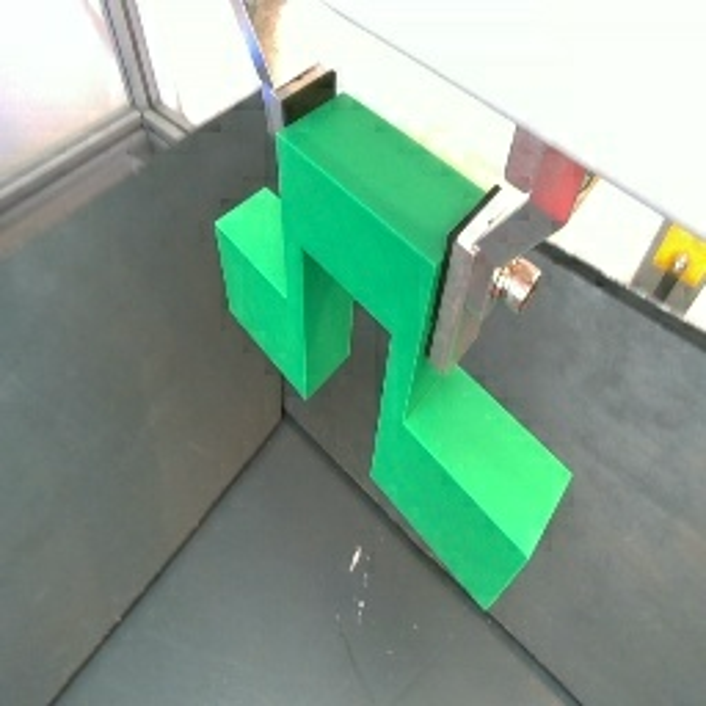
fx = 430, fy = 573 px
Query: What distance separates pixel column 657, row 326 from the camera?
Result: About 281 millimetres
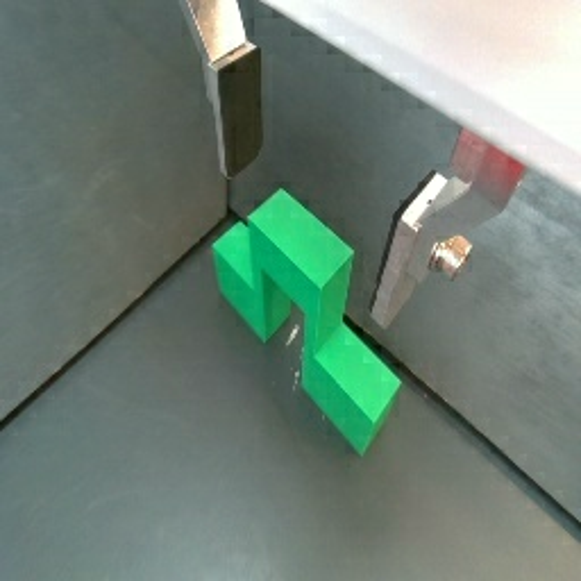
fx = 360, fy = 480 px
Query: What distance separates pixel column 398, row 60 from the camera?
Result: About 71 millimetres
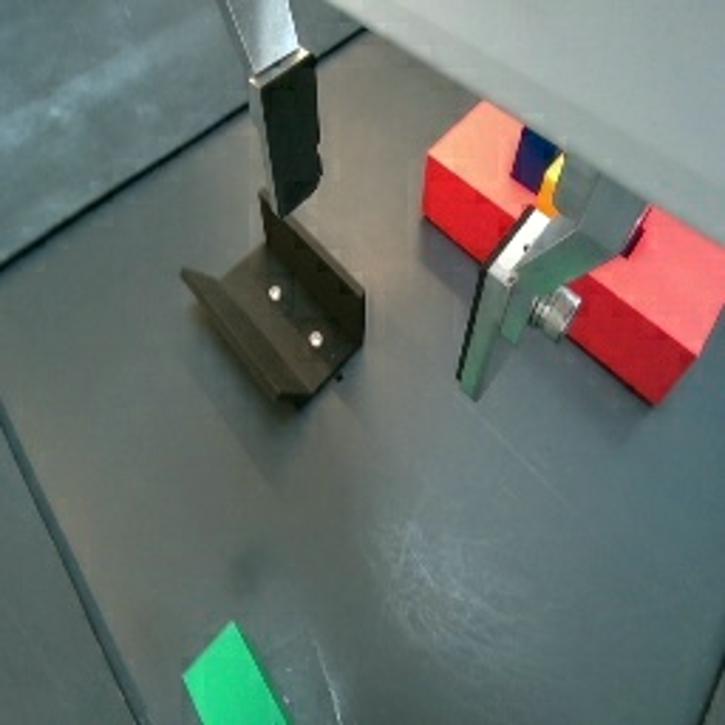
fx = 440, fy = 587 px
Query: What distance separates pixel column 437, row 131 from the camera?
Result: About 483 millimetres
